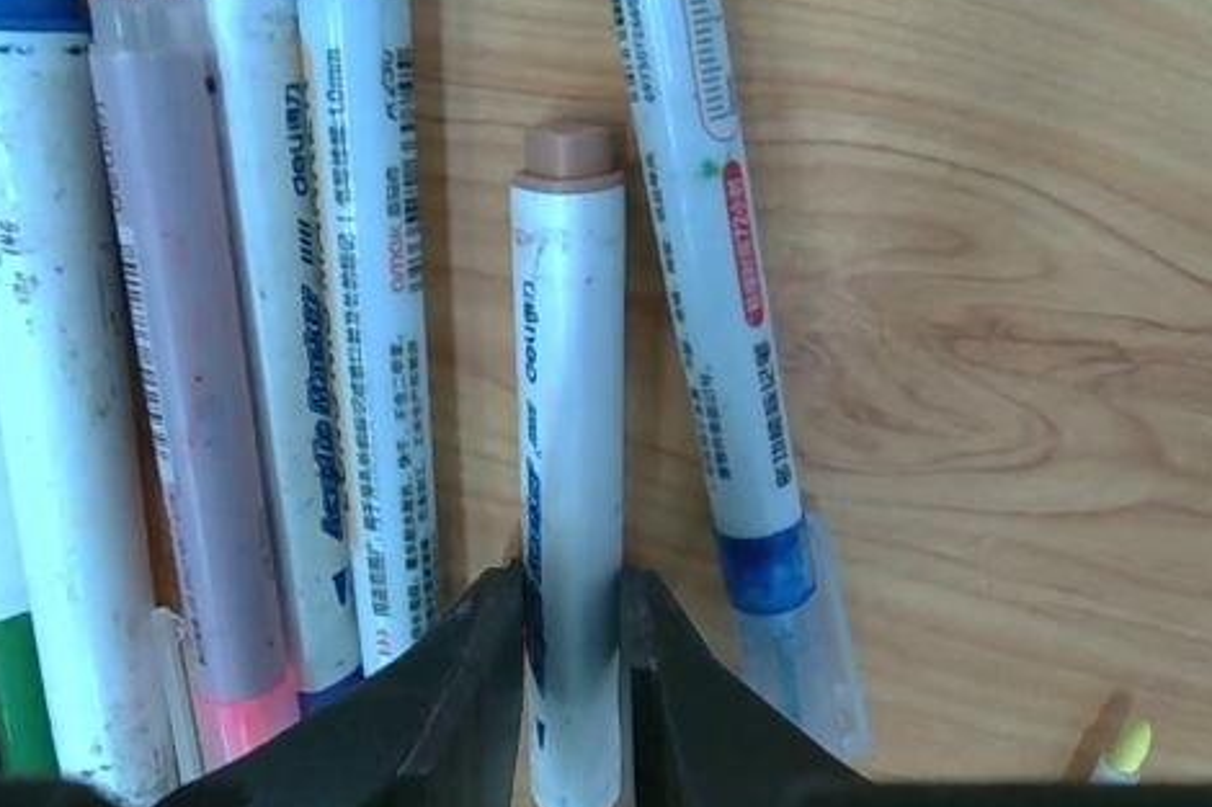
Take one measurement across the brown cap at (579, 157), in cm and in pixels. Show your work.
Physical size ~ 1.0 cm
Edge pixels: (524, 157), (615, 157)
Size in the image = 615 - 524 = 91 px
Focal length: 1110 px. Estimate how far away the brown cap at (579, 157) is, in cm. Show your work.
Depth = focal length * physical size / size in the image = 1110 * 1.0 / 91 = 12.2 cm
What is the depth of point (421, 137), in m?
0.131
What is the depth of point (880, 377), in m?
0.140
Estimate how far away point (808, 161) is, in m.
0.131
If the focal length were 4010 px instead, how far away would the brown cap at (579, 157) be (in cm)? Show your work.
Depth = focal length * physical size / size in the image = 4010 * 1.0 / 91 = 44.1 cm
